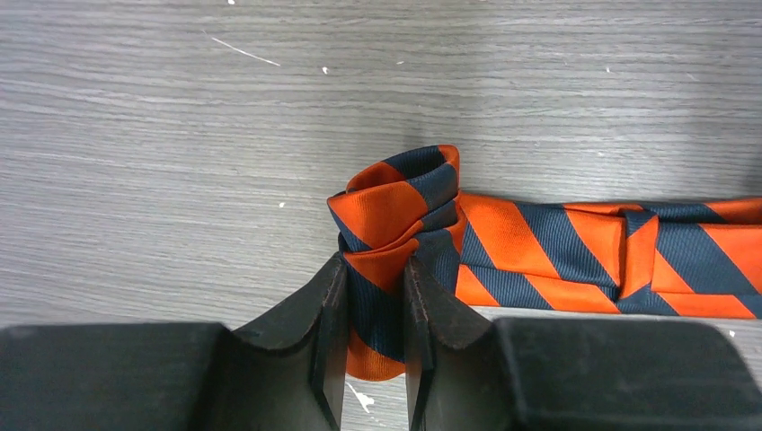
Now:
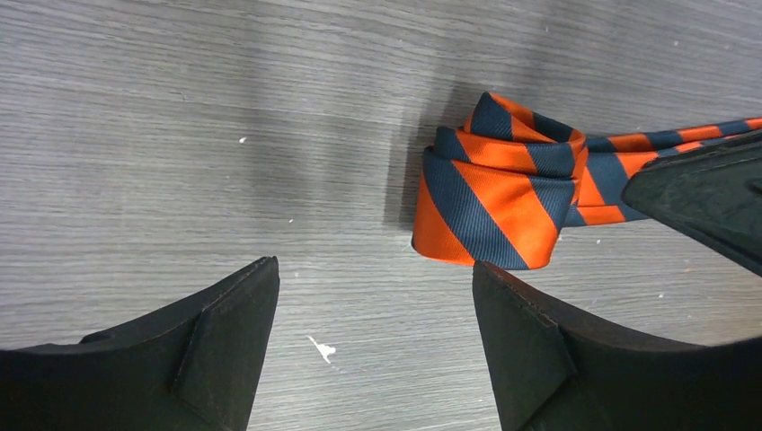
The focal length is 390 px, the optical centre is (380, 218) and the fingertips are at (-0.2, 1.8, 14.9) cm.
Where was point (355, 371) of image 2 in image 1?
[395, 427]
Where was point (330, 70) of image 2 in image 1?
[351, 141]
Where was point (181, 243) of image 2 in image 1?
[240, 286]
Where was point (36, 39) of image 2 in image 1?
[150, 139]
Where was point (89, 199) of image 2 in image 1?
[181, 249]
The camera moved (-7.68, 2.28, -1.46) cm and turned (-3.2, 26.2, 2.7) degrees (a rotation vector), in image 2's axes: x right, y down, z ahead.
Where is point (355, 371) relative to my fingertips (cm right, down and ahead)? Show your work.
Same point in image 1: (395, 427)
Lens distortion: small
With the camera's turn undone = (395, 427) rotated by (3.2, -26.2, -2.7) degrees = (219, 419)
Disparity in x = 219 - 355 = -136 px
Pixels from centre = 219 - 380 = -161 px
Depth = (focal length * move right - pixels from centre * move ahead) / disparity = (390 * (-7.68) - (-161) * (-1.46)) / (-136) = (-2995.2 - 235.06) / (-136) = -3230.26 / (-136) = 23.8 cm
Right of the camera = (x - centre x) * depth / focal length = (355 - 380) * 23.8 / 390 = -1.5 cm
Down from the camera = (y - centre y) * depth / focal length = (371 - 218) * 23.8 / 390 = 9.3 cm
From the fingertips = (right, down, depth) - fingertips = (-1.5, 9.3, 23.8) - (-0.2, 1.8, 14.9) = (-1.3, 7.5, 8.9) cm
Would the fingertips close on that exact spot? no
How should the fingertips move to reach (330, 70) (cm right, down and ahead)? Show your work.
Same point in image 1: (351, 141)
Lens distortion: small
With the camera's turn undone = (351, 141) rotated by (3.2, -26.2, -2.7) degrees = (144, 110)
Disparity in x = 144 - 330 = -186 px
Pixels from centre = 144 - 380 = -236 px
Depth = (focal length * move right - pixels from centre * move ahead) / disparity = (390 * (-7.68) - (-236) * (-1.46)) / (-186) = (-2995.2 - 344.56) / (-186) = -3339.76 / (-186) = 18.0 cm
Right of the camera = (x - centre x) * depth / focal length = (330 - 380) * 18.0 / 390 = -2.3 cm
Down from the camera = (y - centre y) * depth / focal length = (70 - 218) * 18.0 / 390 = -6.8 cm
From the fingertips = (right, down, depth) - fingertips = (-2.3, -6.8, 18.0) - (-0.2, 1.8, 14.9) = (-2.1, -8.6, 3.1) cm
Would the fingertips close on that exact spot? no
